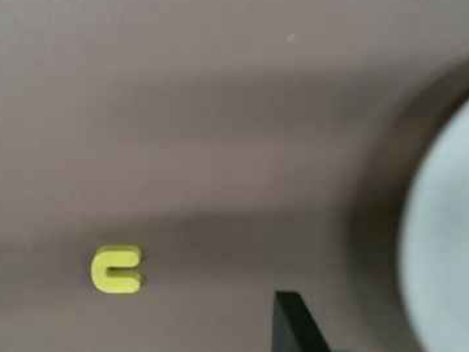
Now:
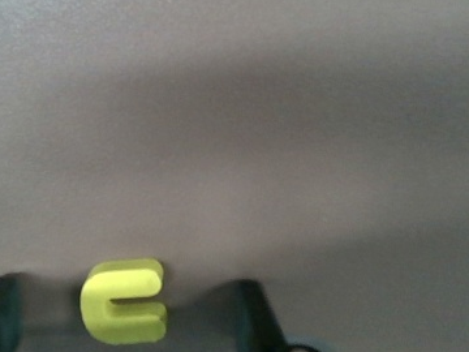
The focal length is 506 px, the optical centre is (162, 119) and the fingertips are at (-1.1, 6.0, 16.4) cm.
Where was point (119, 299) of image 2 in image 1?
[113, 267]
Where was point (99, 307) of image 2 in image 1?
[101, 271]
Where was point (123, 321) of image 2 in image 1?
[114, 280]
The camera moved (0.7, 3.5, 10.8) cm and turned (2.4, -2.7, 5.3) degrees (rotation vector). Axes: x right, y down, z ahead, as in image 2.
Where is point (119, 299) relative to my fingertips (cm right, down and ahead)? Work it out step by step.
Same point in image 1: (113, 267)
Lens distortion: small
With the camera's turn undone = (113, 267) rotated by (-2.4, 2.7, -5.3) degrees = (151, 293)
Parallax in x = 151 − 119 = 32 px
Pixels from centre = 151 − 162 = -11 px
Depth = (focal length × move right − pixels from centre × move ahead) ÷ parallax = (506 × 0.7 − (-11) × 10.8) ÷ 32 = (354.2 − (-118.8)) ÷ 32 = 473 ÷ 32 = 14.8 cm
Right of the camera = (x − centre x) × depth ÷ focal length = (119 − 162) × 14.8 ÷ 506 = -1.3 cm
Down from the camera = (y − centre y) × depth ÷ focal length = (299 − 119) × 14.8 ÷ 506 = 5.3 cm
From the fingertips = (right, down, depth) − fingertips = (-1.3, 5.3, 14.8) − (-1.1, 6.0, 16.4) = (-0.2, -0.7, -1.6) cm
If I closed now, would that point be between the fingertips? yes
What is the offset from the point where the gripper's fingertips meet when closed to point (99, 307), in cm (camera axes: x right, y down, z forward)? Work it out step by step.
Same point in image 1: (101, 271)
Lens distortion: small
With the camera's turn undone = (101, 271) rotated by (-2.4, 2.7, -5.3) degrees = (140, 298)
Parallax in x = 140 − 99 = 41 px
Pixels from centre = 140 − 162 = -22 px
Depth = (focal length × move right − pixels from centre × move ahead) ÷ parallax = (506 × 0.7 − (-22) × 10.8) ÷ 41 = (354.2 − (-237.6)) ÷ 41 = 591.8 ÷ 41 = 14.4 cm
Right of the camera = (x − centre x) × depth ÷ focal length = (99 − 162) × 14.4 ÷ 506 = -1.8 cm
Down from the camera = (y − centre y) × depth ÷ focal length = (307 − 119) × 14.4 ÷ 506 = 5.4 cm
From the fingertips = (right, down, depth) − fingertips = (-1.8, 5.4, 14.4) − (-1.1, 6.0, 16.4) = (-0.7, -0.6, -2.0) cm
If I closed now, would that point be between the fingertips? yes
